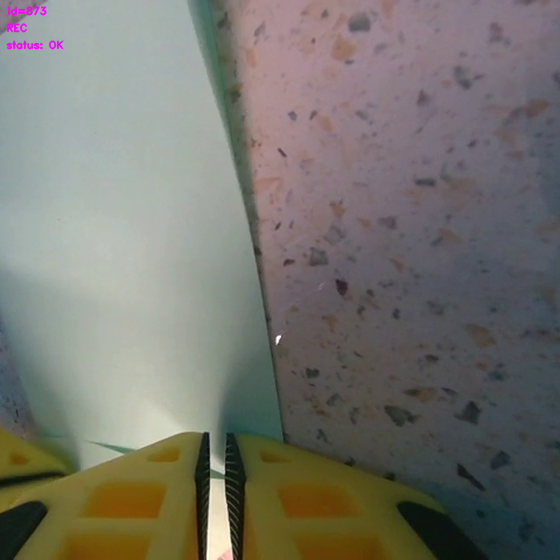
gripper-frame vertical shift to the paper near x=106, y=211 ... up 4.2 centimetres
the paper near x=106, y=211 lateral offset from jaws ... left 2.5 centimetres
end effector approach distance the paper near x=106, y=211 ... 2.9 centimetres
